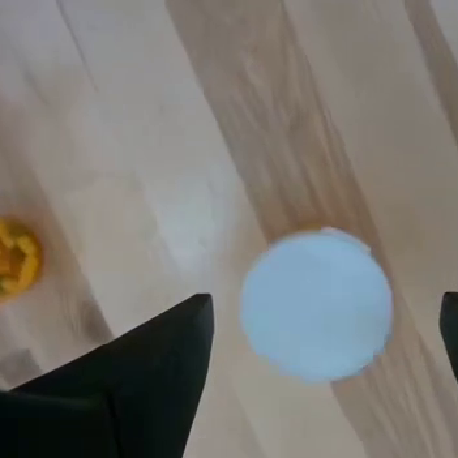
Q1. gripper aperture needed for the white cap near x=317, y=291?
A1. Looks like 4.4 cm.

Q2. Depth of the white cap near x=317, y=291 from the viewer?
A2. Somewhere near 12.2 cm.

